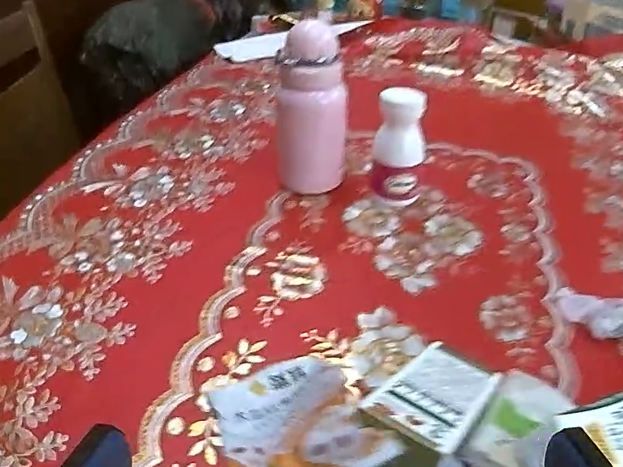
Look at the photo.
If the white bottle near x=398, y=145 shifted slightly right in the frame, would the horizontal distance between the white bottle near x=398, y=145 and the white snack wrapper shrink?
No.
To push the white bottle near x=398, y=145 closer to the white snack wrapper, which way in the camera image should the gripper shove it, right or left?
Left.
If the items were numbered upward starting from the bottom of the picture, which of the pink flask or the white snack wrapper gets the smaller number?
The white snack wrapper.
With only the camera's flash as light, would the white snack wrapper receive more flash light than the pink flask?
Yes.
Suppose one were moved onto the camera's line of sight to the other, both keeping their distances. Which of the white bottle near x=398, y=145 or the white snack wrapper would do the blocking?
The white snack wrapper.
If a printer prints this photo starting from its bottom edge, which of the white bottle near x=398, y=145 or the white snack wrapper gets printed first?
The white snack wrapper.
